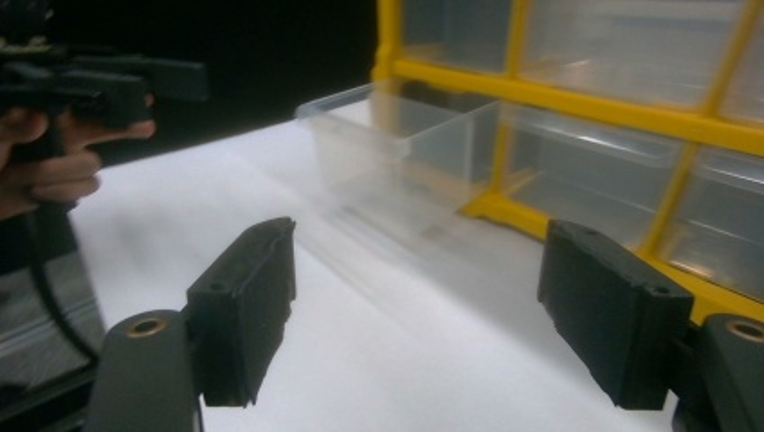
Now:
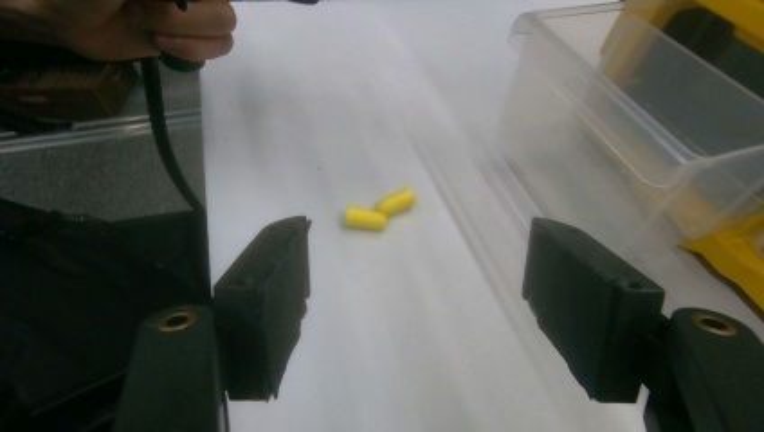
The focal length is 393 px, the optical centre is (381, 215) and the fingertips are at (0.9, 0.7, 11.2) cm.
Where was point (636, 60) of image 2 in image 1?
[397, 117]
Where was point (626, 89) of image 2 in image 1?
[404, 136]
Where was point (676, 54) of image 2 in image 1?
[419, 108]
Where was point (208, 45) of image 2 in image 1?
[78, 186]
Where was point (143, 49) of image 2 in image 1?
[20, 204]
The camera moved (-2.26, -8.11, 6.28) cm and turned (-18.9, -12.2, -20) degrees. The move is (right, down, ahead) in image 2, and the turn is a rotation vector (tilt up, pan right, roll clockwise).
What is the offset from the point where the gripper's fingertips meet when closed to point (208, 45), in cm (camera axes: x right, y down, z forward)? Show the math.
Same point in image 1: (78, 186)
Lens distortion: small
Corrected for the turn = (78, 186) rotated by (18.9, 12.2, 20) degrees = (215, -29)
Disparity in y = -29 − 45 = -74 px
Pixels from centre = -29 − 215 = -244 px
Depth = (focal length × move down − pixels from centre × move ahead) / disparity = (393 × (-8.11) − (-244) × 6.28) / (-74) = (-3187.23 − (-1532.32)) / (-74) = -1654.91 / (-74) = 22.4 cm
Right of the camera ≈ -10.0 cm
Down from the camera ≈ -9.8 cm
Offset = (right, down, depth) − fingertips = (-10.0, -9.8, 22.4) − (0.9, 0.7, 11.2) = (-10.9, -10.5, 11.2) cm
Between the fingers? no
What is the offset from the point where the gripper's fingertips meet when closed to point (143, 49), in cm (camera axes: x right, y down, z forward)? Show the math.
Same point in image 1: (20, 204)
Lens distortion: small
Corrected for the turn = (20, 204) rotated by (18.9, 12.2, 20) degrees = (166, -25)
Disparity in y = -25 − 49 = -74 px
Pixels from centre = -25 − 215 = -240 px
Depth = (focal length × move down − pixels from centre × move ahead) / disparity = (393 × (-8.11) − (-240) × 6.28) / (-74) = (-3187.23 − (-1507.2)) / (-74) = -1680.03 / (-74) = 22.7 cm
Right of the camera ≈ -13.9 cm
Down from the camera ≈ -9.7 cm
Offset = (right, down, depth) − fingertips = (-13.9, -9.7, 22.7) − (0.9, 0.7, 11.2) = (-14.8, -10.4, 11.5) cm
Between the fingers? no
